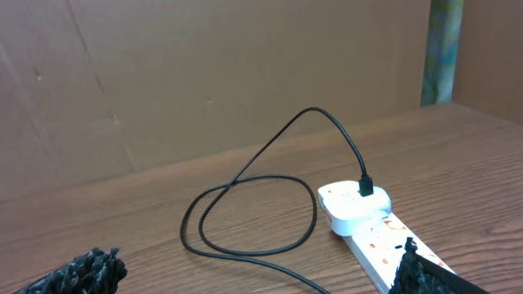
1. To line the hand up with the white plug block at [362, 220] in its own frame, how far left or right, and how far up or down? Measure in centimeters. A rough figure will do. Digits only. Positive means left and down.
-11, 11
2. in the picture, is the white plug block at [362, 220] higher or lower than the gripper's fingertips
higher
